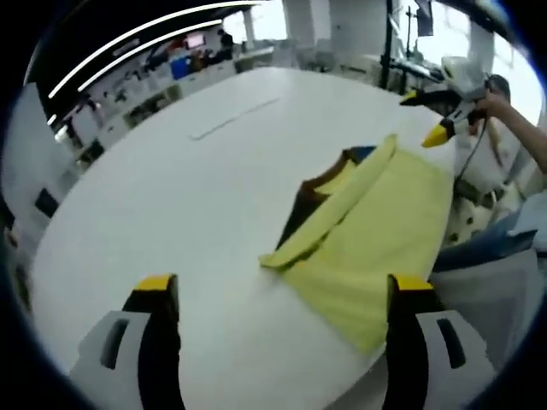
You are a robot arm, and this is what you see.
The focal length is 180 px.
Based on this photo, what's the distance between the yellow garment located at (385, 226) and the white table located at (171, 197)? Roughly is fine.
About 37 centimetres
Between the brown collar located at (320, 182) and the spot at pixel (146, 272), how far is it? Roughly is fine.
About 32 centimetres
What's the depth of the spot at pixel (351, 64) in this frame? Roughly is fine.
About 349 centimetres
What distance is the brown collar located at (320, 182) from the camera at? Roughly is fine.
About 29 centimetres
What depth does the camera see the spot at pixel (344, 174) at? Roughly is fine.
About 30 centimetres
